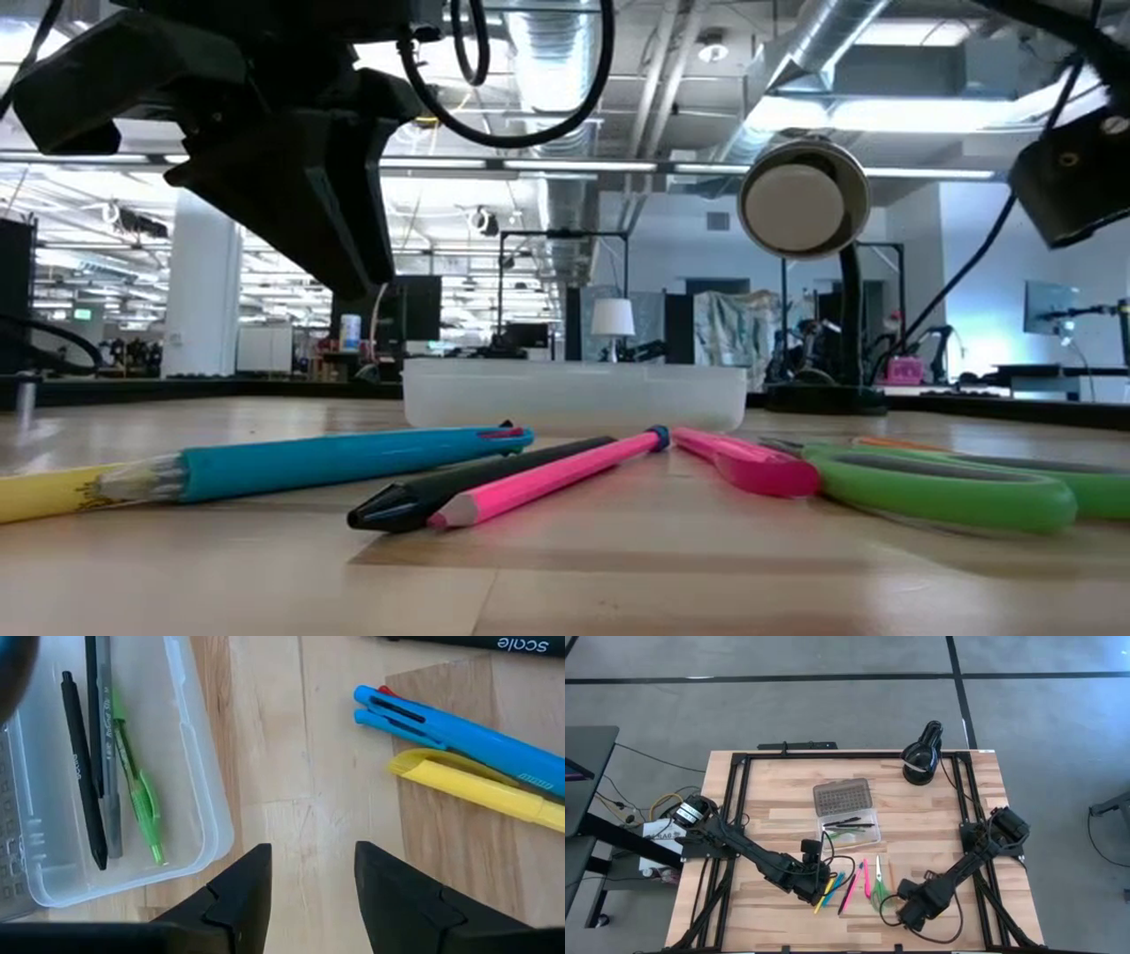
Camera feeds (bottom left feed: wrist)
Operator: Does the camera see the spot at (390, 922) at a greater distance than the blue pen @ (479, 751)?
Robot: Nope.
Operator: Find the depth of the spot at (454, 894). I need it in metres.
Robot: Around 0.069 metres.
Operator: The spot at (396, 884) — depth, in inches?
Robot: Somewhere near 2.9 inches.
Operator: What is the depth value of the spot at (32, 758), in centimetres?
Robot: Roughly 23.0 centimetres from the viewpoint.
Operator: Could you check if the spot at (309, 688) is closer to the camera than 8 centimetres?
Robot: Nope.
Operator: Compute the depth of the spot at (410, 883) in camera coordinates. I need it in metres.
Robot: 0.075 metres.
